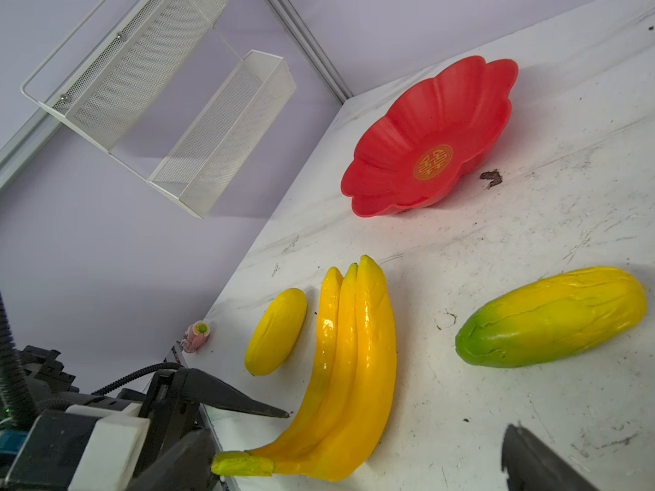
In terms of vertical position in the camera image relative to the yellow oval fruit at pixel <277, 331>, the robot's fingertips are further down.
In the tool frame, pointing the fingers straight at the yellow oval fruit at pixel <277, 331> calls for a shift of 9.5 cm to the left and 16.3 cm down.
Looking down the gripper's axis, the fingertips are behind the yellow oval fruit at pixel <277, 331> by 26.4 cm.
